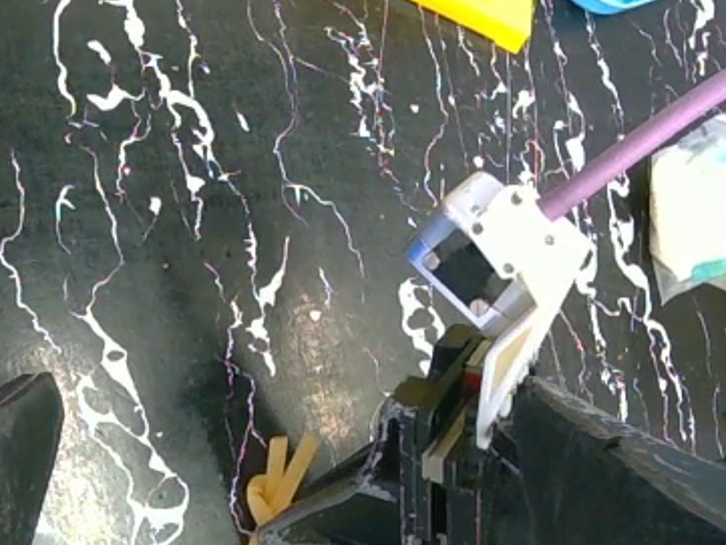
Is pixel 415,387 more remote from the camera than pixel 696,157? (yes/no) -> No.
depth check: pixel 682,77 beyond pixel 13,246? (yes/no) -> Yes.
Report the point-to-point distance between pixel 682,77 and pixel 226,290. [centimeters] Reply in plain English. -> It comes to 37.7 cm.
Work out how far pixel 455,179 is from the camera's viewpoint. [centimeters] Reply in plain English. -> Somewhere near 42.6 cm.
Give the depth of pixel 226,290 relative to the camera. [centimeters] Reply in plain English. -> That's 34.2 cm.
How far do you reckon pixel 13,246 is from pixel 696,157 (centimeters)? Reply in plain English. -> About 41.6 cm.
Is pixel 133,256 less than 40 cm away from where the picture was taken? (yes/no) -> Yes.
